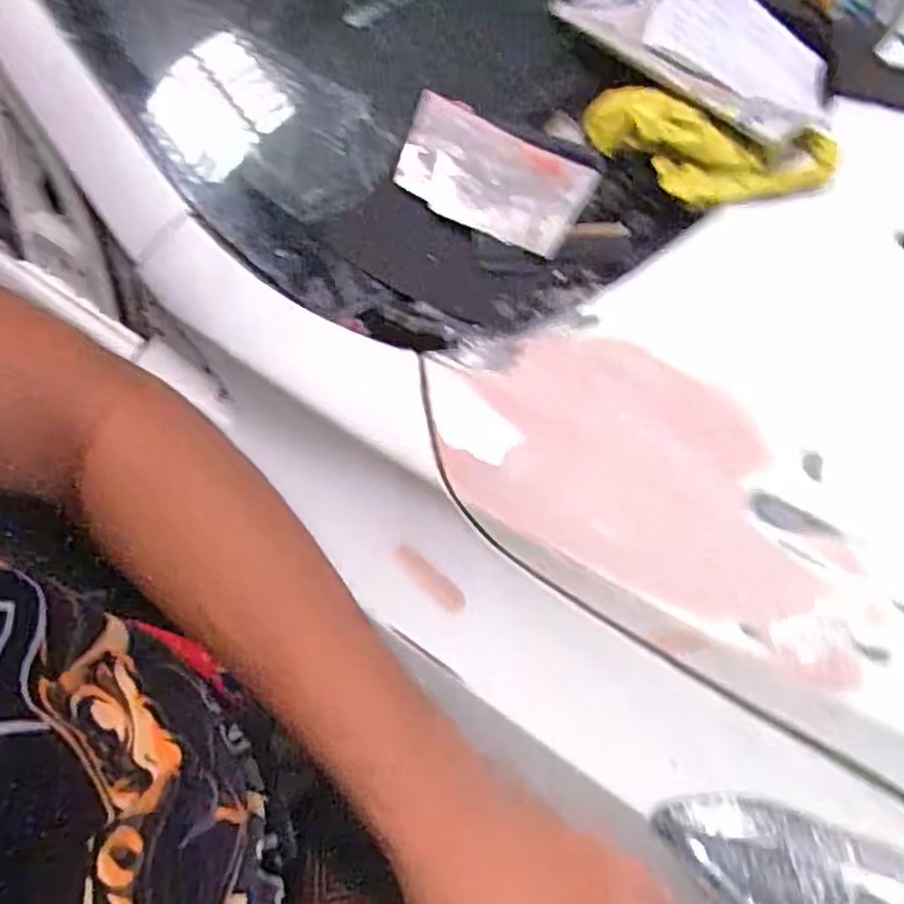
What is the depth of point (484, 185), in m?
0.651
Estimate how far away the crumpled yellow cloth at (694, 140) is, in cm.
70.3
